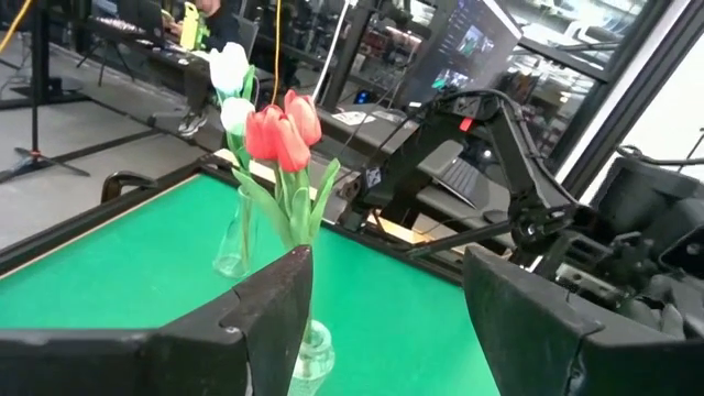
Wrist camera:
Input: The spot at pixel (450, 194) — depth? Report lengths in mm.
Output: 1125 millimeters
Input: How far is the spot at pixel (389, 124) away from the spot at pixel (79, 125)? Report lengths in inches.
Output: 89.9 inches
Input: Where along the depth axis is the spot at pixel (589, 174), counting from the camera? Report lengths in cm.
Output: 64.8 centimeters
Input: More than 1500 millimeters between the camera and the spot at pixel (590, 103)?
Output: yes
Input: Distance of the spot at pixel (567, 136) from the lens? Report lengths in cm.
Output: 334.1 centimeters
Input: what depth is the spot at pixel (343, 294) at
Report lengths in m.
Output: 0.625 meters
